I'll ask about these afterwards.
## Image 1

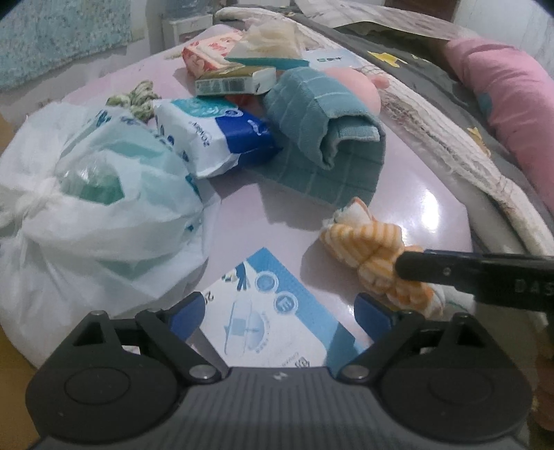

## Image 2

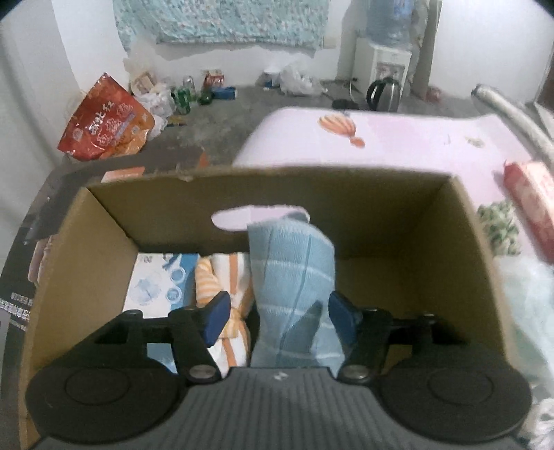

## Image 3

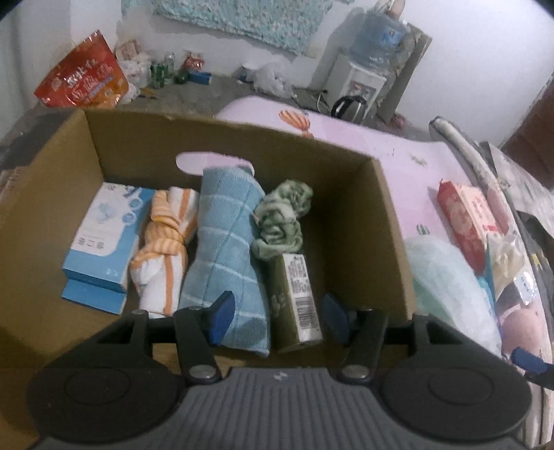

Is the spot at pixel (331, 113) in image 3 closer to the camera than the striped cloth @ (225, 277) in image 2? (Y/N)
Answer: N
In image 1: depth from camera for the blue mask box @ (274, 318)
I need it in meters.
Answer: 0.154 metres
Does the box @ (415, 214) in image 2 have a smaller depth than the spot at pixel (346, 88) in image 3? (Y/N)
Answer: Y
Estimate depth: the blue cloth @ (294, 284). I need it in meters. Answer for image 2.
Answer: 0.184 metres
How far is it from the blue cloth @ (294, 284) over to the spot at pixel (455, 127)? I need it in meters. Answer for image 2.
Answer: 0.506 metres
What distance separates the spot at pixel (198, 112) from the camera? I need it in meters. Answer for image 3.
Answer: 1.149 metres
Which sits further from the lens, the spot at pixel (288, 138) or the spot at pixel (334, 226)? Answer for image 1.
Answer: the spot at pixel (288, 138)
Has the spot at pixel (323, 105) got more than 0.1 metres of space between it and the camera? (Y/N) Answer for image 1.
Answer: Y
